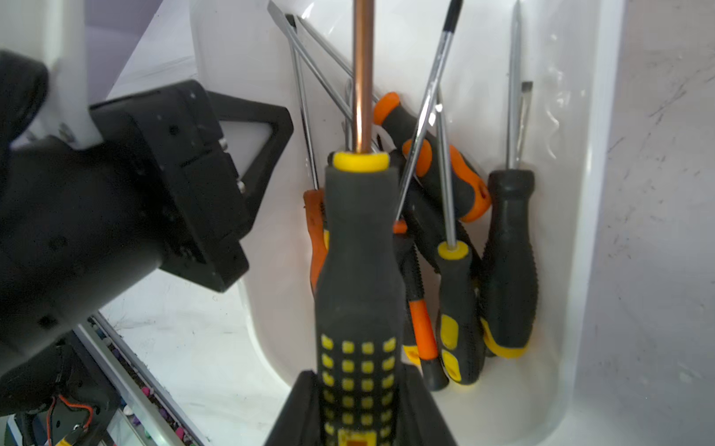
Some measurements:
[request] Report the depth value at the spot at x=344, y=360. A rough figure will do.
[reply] Approximately 7 cm
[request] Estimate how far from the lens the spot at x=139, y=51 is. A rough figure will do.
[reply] Approximately 45 cm
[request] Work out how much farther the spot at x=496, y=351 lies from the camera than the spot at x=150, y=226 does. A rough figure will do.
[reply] Approximately 3 cm
